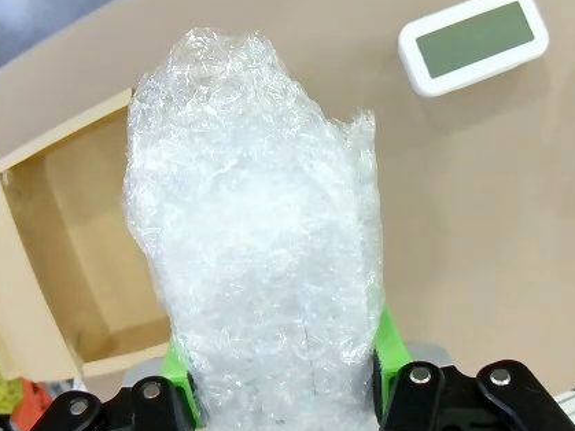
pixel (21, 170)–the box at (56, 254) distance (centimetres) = 10
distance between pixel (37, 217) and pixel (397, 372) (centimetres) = 50
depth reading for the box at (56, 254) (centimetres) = 52
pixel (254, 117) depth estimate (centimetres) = 10
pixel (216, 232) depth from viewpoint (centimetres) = 11
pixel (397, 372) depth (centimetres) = 11
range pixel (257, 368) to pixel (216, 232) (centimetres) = 4
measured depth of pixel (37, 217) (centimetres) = 50
